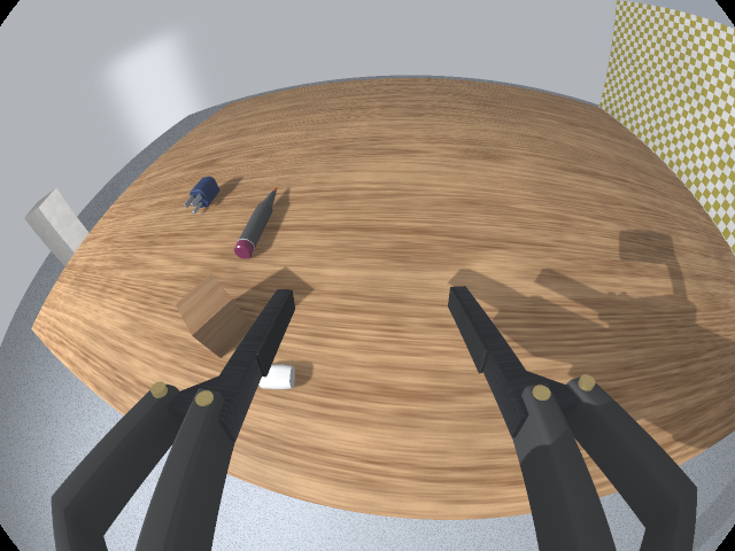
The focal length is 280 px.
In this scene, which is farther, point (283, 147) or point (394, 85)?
point (394, 85)

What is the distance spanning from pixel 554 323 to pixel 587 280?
5.9 centimetres

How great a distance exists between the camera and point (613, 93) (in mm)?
415

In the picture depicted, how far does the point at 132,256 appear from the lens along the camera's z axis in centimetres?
25.6

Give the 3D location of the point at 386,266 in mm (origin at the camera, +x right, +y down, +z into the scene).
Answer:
(14, -6, 202)

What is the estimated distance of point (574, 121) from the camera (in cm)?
39.3

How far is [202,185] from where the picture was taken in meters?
0.274

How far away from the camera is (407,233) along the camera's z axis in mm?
222

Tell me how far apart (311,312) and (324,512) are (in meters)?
0.793

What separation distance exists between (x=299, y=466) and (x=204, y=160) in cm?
47.6

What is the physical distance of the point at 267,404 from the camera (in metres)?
0.146

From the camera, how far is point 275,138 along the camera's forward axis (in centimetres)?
39.4

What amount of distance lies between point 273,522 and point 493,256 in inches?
36.96

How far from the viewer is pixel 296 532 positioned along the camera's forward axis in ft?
1.813

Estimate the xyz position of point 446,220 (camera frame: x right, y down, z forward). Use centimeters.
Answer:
(6.7, -4.7, 22.7)

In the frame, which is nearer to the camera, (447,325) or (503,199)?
(447,325)

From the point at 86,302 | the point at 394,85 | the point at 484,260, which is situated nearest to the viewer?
the point at 484,260

